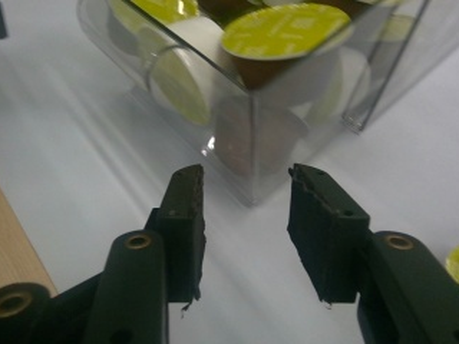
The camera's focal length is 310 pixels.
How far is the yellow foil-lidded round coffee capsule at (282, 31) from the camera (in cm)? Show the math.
Actual size ≈ 5.1 cm
Opposite edges: (222, 39), (349, 24)
Apparent size = √((349 − 222)² + (39 − 24)²) = 128 px
Depth = focal length × actual size / apparent size = 310 × 5.1 / 128 = 12.4 cm
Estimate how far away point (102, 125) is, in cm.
22.8
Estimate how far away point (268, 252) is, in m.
0.171
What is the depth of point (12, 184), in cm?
20.7
